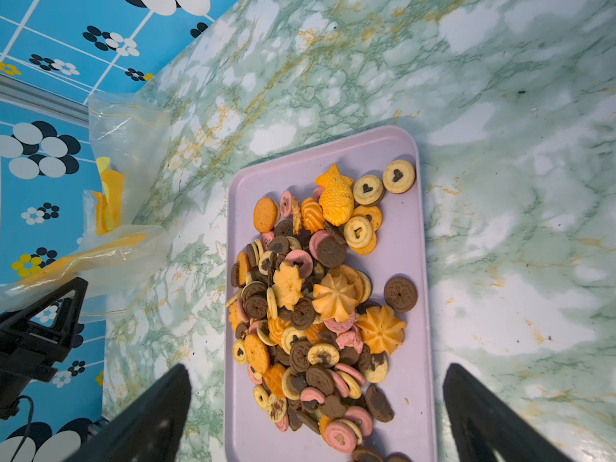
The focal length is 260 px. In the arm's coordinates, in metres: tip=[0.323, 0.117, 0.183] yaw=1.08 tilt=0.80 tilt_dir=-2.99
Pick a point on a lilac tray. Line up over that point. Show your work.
Lilac tray: at (257, 447)
Where the gripper would land: (411, 315)
Offset right in the image: about -0.191 m
Offset up in the image: about -0.163 m
Image right, in the arm's axes = (cos(yaw), sin(yaw)) = (cos(1.08), sin(1.08)) = (0.471, 0.882)
Image up, in the arm's axes = (-sin(yaw), cos(yaw)) = (-0.882, 0.471)
Move = offset right * image right + offset up * image up = -0.191 * (0.471, 0.882) + (-0.163) * (-0.882, 0.471) = (0.054, -0.245) m
Target = tip + move = (0.323, 0.117) + (0.054, -0.245) = (0.377, -0.128) m
Distance to move = sqrt(0.054^2 + (-0.245)^2) = 0.251 m
Lined up before the move (within 0.02 m)? 0.251 >= 0.02, so no
